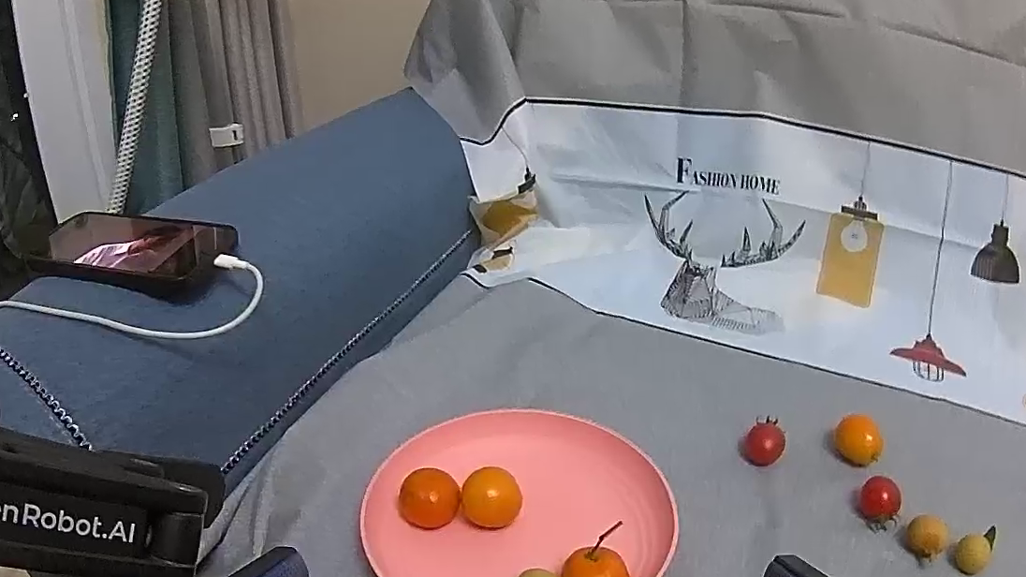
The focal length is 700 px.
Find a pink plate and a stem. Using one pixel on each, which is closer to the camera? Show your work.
Pink plate: pixel (588, 440), depth ≈ 50.0 cm
Stem: pixel (603, 537), depth ≈ 43.6 cm
Comparison: 43.6 < 50.0
Closer: stem
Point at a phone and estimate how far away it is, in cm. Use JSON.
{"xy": [146, 244], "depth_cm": 42.2}
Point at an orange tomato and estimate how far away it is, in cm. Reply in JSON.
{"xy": [859, 440], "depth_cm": 49.5}
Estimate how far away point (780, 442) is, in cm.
51.0
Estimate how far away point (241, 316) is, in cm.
39.7
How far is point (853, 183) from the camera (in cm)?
67.8
